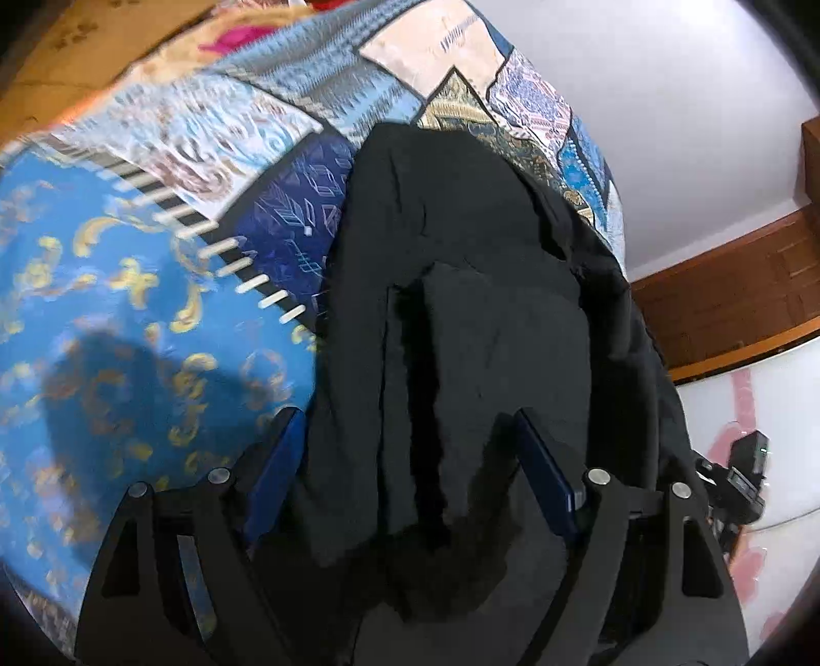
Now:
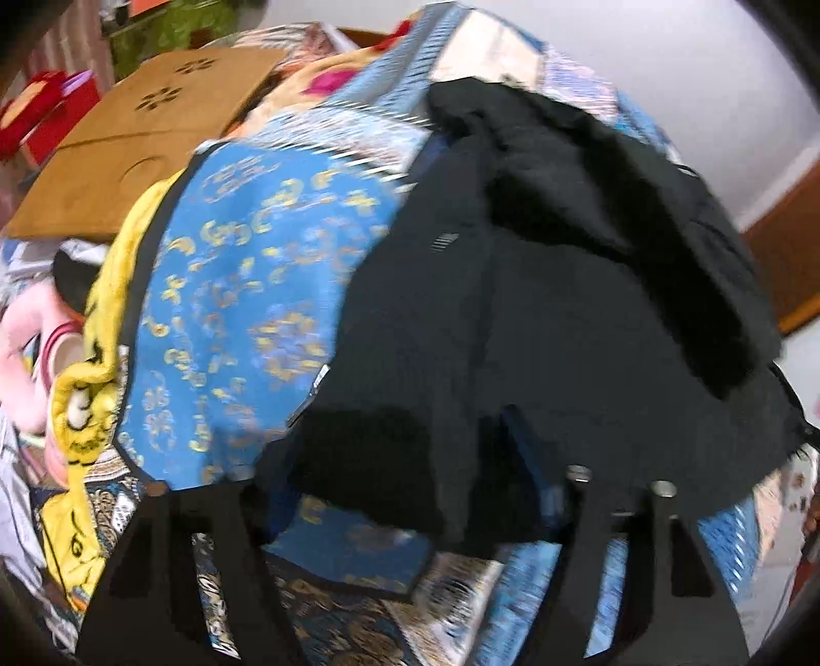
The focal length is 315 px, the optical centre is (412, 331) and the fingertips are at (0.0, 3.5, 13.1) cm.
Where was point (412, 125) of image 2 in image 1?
[295, 113]
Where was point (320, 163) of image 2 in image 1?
[100, 196]
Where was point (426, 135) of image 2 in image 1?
[303, 134]
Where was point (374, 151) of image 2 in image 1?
[183, 177]
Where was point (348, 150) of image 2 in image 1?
[146, 174]
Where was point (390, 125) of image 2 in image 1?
[255, 115]
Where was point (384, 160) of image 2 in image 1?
[194, 195]
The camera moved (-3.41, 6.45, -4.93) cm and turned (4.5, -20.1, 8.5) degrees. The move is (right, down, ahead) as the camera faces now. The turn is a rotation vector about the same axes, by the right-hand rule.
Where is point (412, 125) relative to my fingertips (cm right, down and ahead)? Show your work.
Same point in image 1: (295, 113)
Lens distortion: too large to triangulate
Estimated depth ≈ 22.3 cm
Right of the camera ≈ 0.0 cm
Down from the camera ≈ -17.3 cm
From the fingertips = (right, down, depth) - fingertips = (0.0, -17.3, 22.3) - (0.0, 3.5, 13.1) = (0.0, -20.8, 9.2) cm
Would the fingertips close on that exact spot? no
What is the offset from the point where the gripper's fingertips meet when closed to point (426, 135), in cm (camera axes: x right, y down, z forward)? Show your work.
Same point in image 1: (303, 134)
Lens distortion: too large to triangulate
Estimated depth ≈ 21.5 cm
Right of the camera ≈ 1.1 cm
Down from the camera ≈ -15.5 cm
From the fingertips = (right, down, depth) - fingertips = (1.1, -15.5, 21.5) - (0.0, 3.5, 13.1) = (1.1, -19.0, 8.4) cm
Would the fingertips close on that exact spot? no
